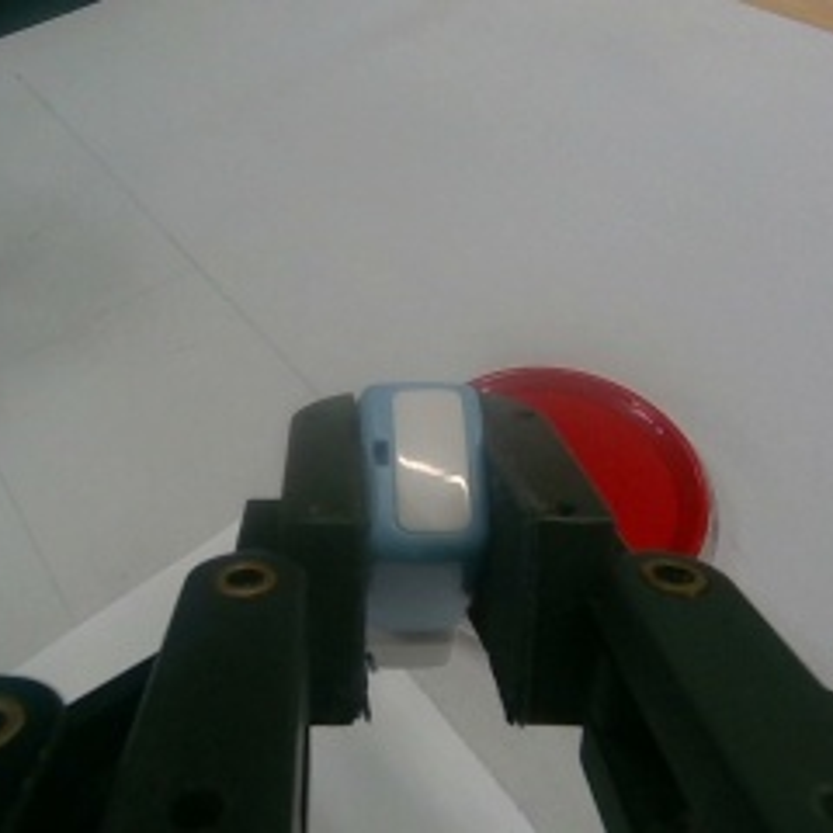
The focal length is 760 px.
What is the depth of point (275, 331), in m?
0.251
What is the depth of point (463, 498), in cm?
8.9
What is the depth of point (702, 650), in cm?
6.1
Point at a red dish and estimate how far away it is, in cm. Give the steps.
Location: (626, 442)
Edges: (538, 369), (706, 540)
Size in the image = √((706 − 538)² + (540 − 369)²) = 240 px
Real size ≈ 6.2 cm
Distance = focal length × real size / size in the image = 760 × 6.2 / 240 = 19.6 cm
